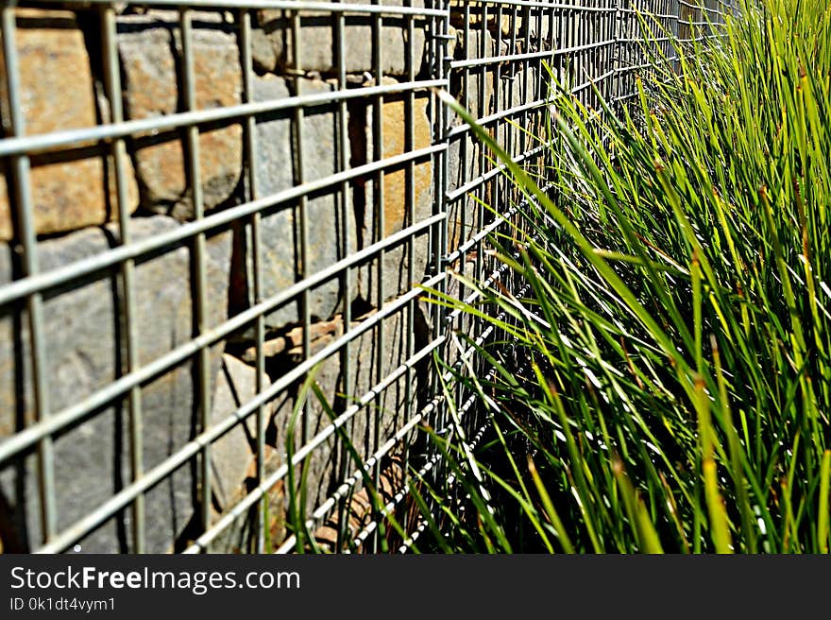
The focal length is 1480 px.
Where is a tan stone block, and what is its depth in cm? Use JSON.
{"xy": [397, 196], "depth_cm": 156.5}
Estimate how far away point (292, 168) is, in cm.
131.3
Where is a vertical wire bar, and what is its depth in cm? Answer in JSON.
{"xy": [346, 272], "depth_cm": 141.5}
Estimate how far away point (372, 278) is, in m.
1.521
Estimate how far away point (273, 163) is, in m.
1.284
